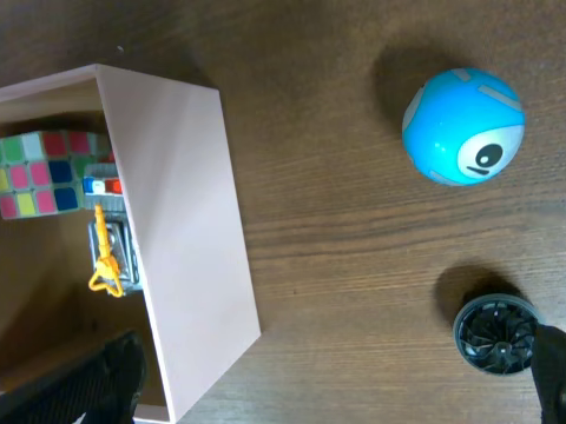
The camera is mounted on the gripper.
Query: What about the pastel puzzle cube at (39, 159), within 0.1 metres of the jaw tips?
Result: no
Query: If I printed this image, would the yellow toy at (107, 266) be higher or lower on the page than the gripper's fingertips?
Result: In the image, the yellow toy at (107, 266) appears higher than the gripper's fingertips.
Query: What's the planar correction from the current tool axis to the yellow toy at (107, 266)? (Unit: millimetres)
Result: It's 131 millimetres to the left and 53 millimetres down.
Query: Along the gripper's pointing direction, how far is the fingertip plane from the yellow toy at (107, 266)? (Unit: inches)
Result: Roughly 4.7 inches.
